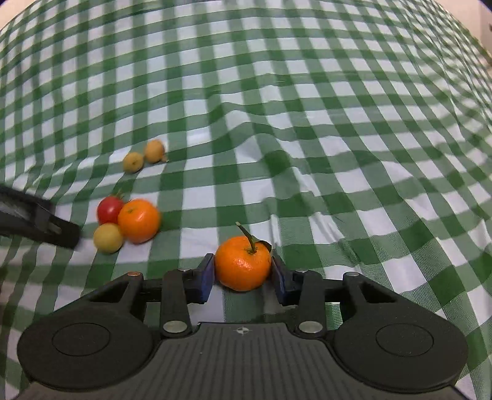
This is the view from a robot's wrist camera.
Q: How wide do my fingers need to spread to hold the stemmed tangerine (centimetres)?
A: roughly 3.4 cm
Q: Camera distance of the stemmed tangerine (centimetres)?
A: roughly 12.5 cm
